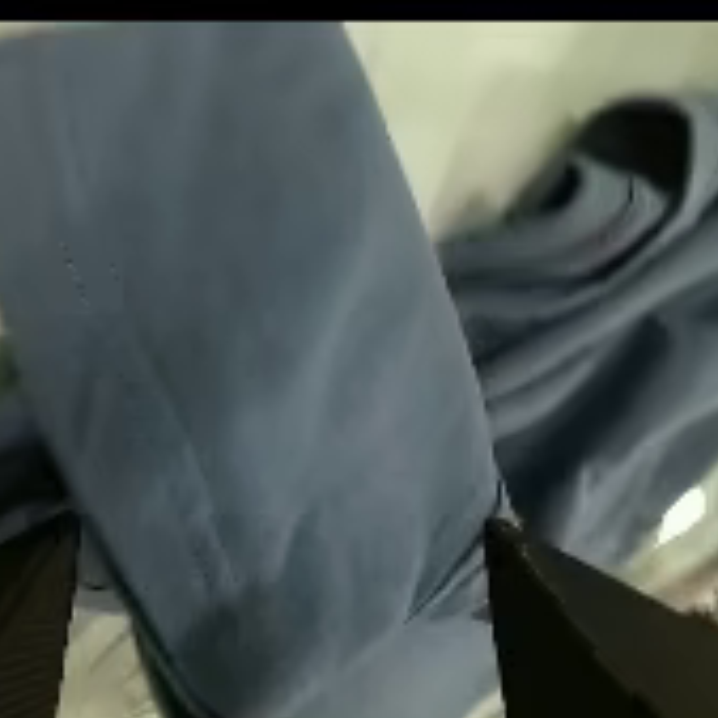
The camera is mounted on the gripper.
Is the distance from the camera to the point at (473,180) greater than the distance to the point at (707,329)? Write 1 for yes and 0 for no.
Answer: 0
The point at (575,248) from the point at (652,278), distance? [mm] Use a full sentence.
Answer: The point at (575,248) and the point at (652,278) are 40 millimetres apart.
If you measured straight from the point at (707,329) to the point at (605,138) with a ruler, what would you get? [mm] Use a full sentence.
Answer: The point at (707,329) and the point at (605,138) sit about 76 millimetres from each other.
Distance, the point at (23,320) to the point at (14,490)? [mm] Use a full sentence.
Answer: In the real scene, the point at (23,320) and the point at (14,490) are separated by 41 millimetres, point to point.
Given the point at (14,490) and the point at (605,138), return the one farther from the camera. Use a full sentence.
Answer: Comparing the point at (14,490) with the point at (605,138), the object at greater depth is the point at (605,138).
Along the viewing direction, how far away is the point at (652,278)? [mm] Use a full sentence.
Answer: The point at (652,278) has a depth from the camera of 330 millimetres.
